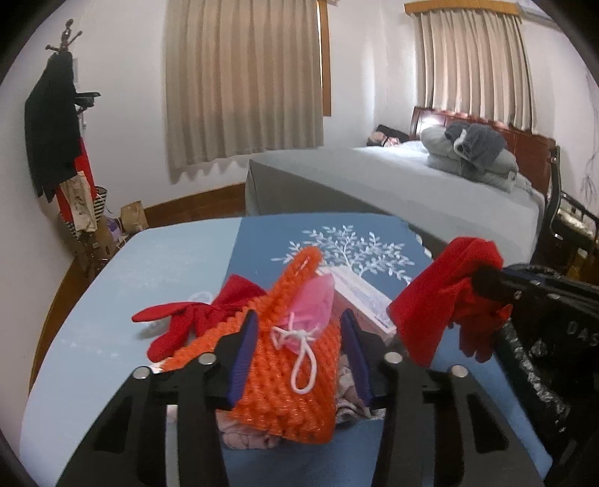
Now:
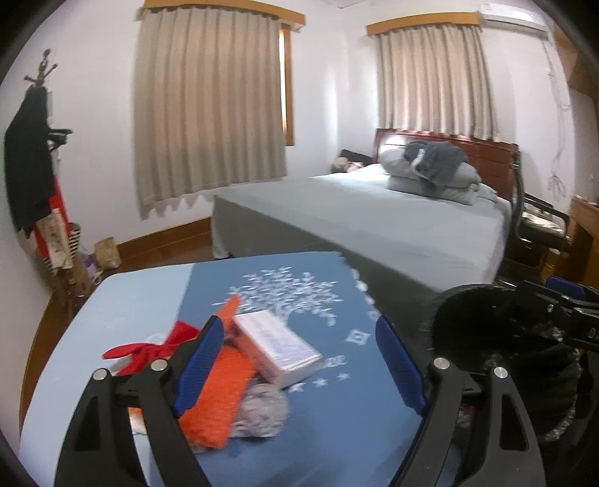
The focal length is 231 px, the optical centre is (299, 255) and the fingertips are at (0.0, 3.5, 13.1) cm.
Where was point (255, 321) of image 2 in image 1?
[338, 276]
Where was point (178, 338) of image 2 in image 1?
[234, 295]
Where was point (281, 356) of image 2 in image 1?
[379, 317]
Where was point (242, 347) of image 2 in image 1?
[333, 307]
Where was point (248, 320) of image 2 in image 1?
[333, 274]
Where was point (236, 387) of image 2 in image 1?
[329, 357]
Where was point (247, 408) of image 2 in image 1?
[345, 384]
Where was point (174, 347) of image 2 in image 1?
[228, 309]
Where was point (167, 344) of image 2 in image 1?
[219, 303]
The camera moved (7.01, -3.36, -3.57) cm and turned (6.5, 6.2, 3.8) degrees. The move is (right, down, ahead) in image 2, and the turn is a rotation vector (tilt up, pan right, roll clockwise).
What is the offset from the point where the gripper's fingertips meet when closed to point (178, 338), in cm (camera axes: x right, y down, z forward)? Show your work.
In image 1: (234, 295)
Lens distortion: too large to triangulate
Depth ≈ 26.7 cm
Right of the camera ≈ -16.4 cm
Down from the camera ≈ 11.2 cm
From the fingertips = (right, down, depth) − fingertips = (-16.4, 11.2, 26.7) − (0.0, 3.5, 13.1) = (-16.4, 7.7, 13.6) cm
Between the fingers? no
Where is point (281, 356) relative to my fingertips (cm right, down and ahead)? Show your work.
In image 1: (379, 317)
Lens distortion: too large to triangulate
Depth ≈ 21.6 cm
Right of the camera ≈ -1.9 cm
Down from the camera ≈ 10.2 cm
From the fingertips = (right, down, depth) − fingertips = (-1.9, 10.2, 21.6) − (0.0, 3.5, 13.1) = (-1.9, 6.7, 8.5) cm
Between the fingers? no
